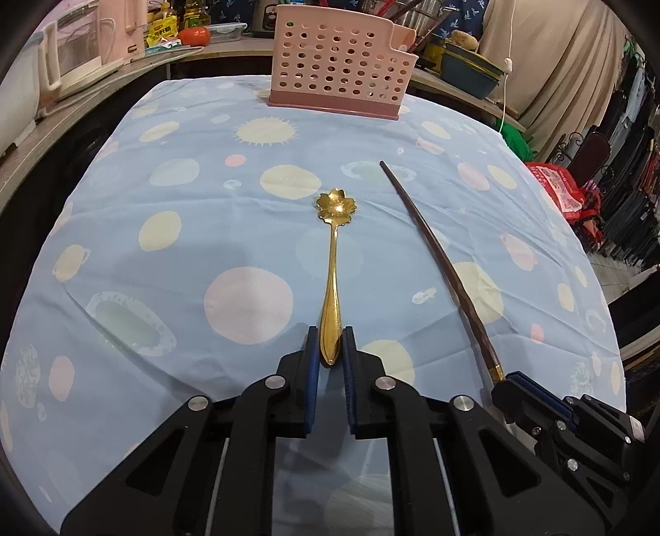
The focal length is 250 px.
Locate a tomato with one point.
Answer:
(193, 35)

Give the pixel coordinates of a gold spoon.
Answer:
[332, 268]

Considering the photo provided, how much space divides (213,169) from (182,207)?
0.049 m

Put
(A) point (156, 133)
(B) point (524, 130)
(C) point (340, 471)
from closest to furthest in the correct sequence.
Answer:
(C) point (340, 471), (A) point (156, 133), (B) point (524, 130)

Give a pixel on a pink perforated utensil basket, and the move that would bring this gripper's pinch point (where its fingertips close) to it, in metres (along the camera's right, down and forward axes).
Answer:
[340,62], offset (0.012, -0.282, 0.101)

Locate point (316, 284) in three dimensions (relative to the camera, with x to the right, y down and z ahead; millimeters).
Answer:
(-8, 10, 144)

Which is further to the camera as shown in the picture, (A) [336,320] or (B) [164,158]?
(B) [164,158]

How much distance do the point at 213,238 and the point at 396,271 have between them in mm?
119

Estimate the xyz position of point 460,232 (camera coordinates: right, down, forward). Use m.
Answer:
(0.109, -0.030, 0.192)

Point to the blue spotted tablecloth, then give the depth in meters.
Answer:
(164,256), 0.135 meters

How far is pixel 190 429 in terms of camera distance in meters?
0.053

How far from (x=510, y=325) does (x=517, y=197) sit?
0.682 ft

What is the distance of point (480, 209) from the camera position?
0.219 meters

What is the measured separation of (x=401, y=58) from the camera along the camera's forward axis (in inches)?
9.04

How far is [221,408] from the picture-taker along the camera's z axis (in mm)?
70

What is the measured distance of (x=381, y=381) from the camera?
3.08 inches

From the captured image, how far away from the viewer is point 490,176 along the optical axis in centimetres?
27.0

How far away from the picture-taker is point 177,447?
0.050m

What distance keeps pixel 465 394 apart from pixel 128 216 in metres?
0.260

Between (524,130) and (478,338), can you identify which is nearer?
(478,338)

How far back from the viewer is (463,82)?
0.556m
